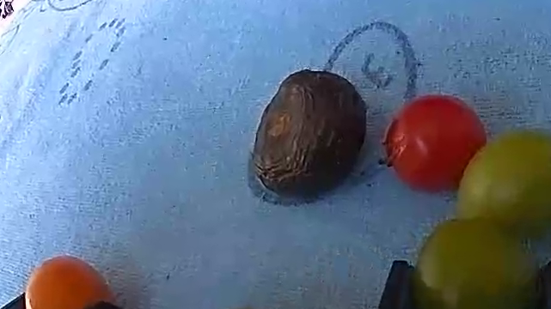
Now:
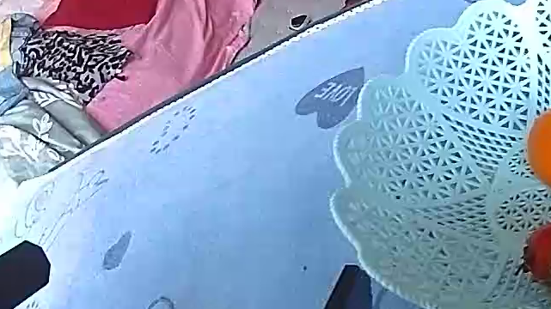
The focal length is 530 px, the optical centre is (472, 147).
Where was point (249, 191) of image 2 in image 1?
out of view
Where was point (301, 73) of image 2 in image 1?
out of view
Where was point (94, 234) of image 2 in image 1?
out of view
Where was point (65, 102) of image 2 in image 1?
out of view
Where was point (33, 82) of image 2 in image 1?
out of view
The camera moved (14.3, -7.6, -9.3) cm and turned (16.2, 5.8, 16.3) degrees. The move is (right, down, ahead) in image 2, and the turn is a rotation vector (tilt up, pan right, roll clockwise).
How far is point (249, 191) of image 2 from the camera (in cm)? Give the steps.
Match in image 1: out of view, so can't triangulate
Depth by eye ≈ 34.3 cm
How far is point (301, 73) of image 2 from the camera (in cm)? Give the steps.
Match in image 1: out of view, so can't triangulate
Depth by eye ≈ 45.7 cm
